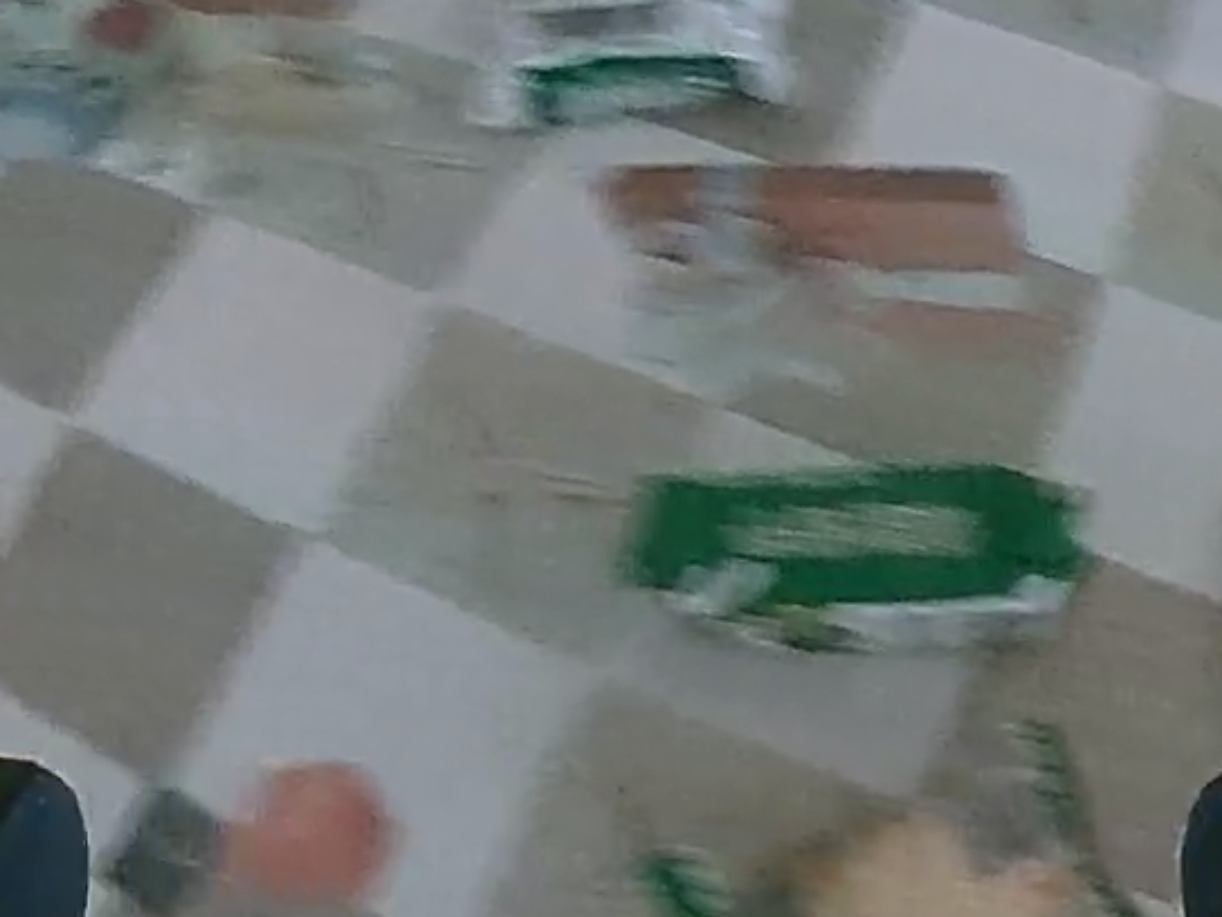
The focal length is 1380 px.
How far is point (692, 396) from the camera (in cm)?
29.1
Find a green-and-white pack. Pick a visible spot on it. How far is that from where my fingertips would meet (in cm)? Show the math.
Where the fingertips would meet: pixel (623, 750), depth ~ 13.1 cm
Green-and-white pack: pixel (812, 554), depth ~ 23.0 cm
Forward = object depth - fingertip depth = 23.0 - 13.1 = 9.9 cm
Right of the fingertips ~ 3.2 cm
Down from the fingertips ~ -0.7 cm
Straight-line distance = sqrt(forward**2 + right**2 + down**2) = sqrt(9.9**2 + 3.2**2 + (-0.7)**2) = 10.4 cm
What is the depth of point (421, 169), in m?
0.323
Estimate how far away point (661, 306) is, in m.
0.301
